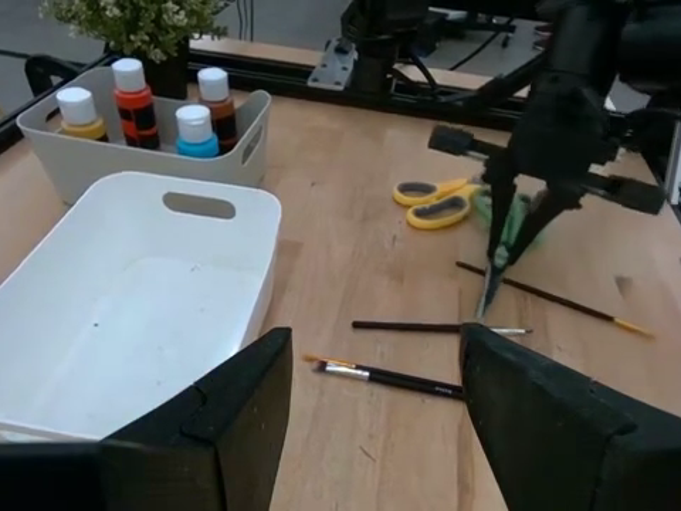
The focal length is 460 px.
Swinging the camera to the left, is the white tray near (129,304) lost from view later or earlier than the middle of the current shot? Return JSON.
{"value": "later"}
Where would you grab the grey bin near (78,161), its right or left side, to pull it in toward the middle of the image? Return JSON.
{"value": "right"}
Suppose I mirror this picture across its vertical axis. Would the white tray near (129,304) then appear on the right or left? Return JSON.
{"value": "right"}
